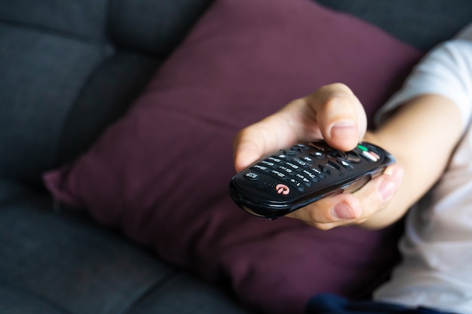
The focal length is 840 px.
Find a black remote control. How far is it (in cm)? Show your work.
Location: (304, 177)
Opposite edges: (231, 195), (392, 156)
Size in pixels = √((392 − 231)² + (195 − 156)²) = 166 px
Physical size ≈ 12.5 cm
Depth = focal length × physical size ÷ size in pixels = 840 × 12.5 ÷ 166 = 63.3 cm
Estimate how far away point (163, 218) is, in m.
0.921
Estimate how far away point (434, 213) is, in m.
0.813
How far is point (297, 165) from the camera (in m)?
0.639
